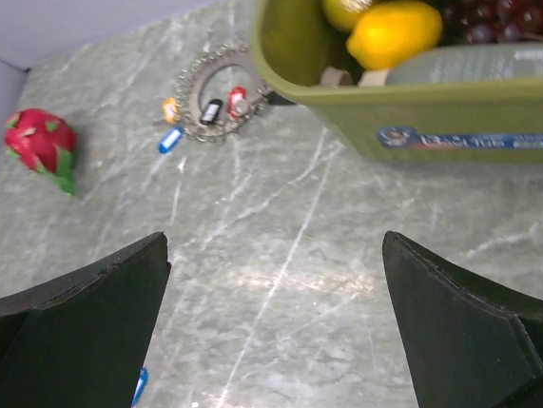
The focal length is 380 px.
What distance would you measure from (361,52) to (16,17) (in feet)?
2.292

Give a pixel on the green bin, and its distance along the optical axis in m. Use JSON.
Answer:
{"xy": [300, 44], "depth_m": 0.334}

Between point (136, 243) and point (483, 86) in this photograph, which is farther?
point (483, 86)

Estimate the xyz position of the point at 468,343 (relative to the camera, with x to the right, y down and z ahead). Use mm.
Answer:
(42, 30, 79)

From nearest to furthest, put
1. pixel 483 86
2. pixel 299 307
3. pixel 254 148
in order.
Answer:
pixel 483 86
pixel 299 307
pixel 254 148

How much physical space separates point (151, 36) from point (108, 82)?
0.368ft

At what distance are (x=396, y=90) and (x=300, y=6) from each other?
0.536ft

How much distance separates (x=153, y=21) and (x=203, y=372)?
1.912 ft

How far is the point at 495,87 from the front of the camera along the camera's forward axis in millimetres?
191

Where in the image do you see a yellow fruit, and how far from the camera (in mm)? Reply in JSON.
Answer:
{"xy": [395, 29], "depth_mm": 322}

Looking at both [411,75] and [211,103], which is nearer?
[411,75]

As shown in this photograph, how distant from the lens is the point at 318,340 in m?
0.363

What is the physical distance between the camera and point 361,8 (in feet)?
1.049

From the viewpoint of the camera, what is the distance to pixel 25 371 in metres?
0.072

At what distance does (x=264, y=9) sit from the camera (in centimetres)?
29.0

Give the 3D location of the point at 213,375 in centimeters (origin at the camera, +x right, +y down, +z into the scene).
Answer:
(-6.2, 18.3, 40.6)

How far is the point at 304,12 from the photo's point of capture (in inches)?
13.22

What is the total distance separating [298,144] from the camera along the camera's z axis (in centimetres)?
44.2

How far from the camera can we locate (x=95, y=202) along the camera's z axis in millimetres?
586
